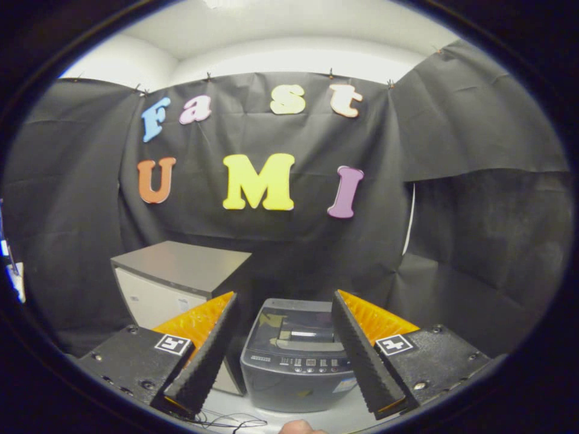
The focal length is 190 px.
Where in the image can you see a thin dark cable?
(227,420)

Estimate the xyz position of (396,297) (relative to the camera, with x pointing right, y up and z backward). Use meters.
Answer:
(0.537, -0.461, -0.784)

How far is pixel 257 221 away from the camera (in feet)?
2.953

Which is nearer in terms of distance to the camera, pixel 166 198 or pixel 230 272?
pixel 230 272

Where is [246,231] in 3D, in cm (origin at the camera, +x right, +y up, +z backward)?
(-20.5, -7.7, -90.9)

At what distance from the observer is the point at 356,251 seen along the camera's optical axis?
90.3 cm

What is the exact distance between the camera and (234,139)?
83.5 cm

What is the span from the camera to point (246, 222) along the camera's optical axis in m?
0.902

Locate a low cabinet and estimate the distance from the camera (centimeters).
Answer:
(169, 277), 35.6 centimeters

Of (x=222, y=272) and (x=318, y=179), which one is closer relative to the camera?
(x=222, y=272)

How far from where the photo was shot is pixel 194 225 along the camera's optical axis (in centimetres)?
91.1

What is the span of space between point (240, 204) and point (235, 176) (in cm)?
15.1

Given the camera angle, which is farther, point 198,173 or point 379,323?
point 198,173

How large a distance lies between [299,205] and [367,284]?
0.583 meters

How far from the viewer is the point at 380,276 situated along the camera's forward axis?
86.6 centimetres

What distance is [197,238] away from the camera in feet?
3.021

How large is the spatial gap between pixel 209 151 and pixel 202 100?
38.4 cm

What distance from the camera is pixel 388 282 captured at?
84.8 centimetres

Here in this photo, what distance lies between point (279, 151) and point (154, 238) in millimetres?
876

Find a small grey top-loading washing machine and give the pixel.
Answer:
(293, 367)
